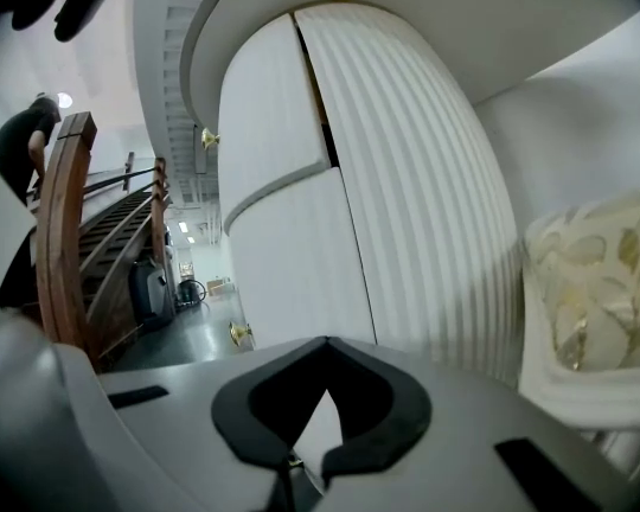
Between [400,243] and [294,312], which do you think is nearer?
[400,243]

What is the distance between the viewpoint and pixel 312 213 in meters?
0.105

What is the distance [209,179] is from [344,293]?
439.5 cm

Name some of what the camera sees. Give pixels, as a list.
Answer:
- wooden stair rail (62,237)
- distant person (26,142)

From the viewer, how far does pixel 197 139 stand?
1935 mm

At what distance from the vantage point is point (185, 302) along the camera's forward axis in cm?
278.0

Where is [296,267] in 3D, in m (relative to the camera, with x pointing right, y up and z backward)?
(-0.015, -0.007, -0.113)

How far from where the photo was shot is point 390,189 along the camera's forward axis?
9.2 cm

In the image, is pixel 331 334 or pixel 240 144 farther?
pixel 240 144

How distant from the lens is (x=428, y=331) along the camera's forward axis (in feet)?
0.291

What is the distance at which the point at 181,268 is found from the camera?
3.104 m

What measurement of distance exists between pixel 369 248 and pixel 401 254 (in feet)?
0.059

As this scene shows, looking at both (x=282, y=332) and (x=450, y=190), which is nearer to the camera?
(x=450, y=190)

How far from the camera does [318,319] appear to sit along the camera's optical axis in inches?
4.26

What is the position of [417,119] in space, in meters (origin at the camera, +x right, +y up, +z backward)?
(0.063, 0.091, -0.090)

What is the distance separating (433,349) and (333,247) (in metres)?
0.086

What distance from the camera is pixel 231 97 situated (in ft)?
0.488
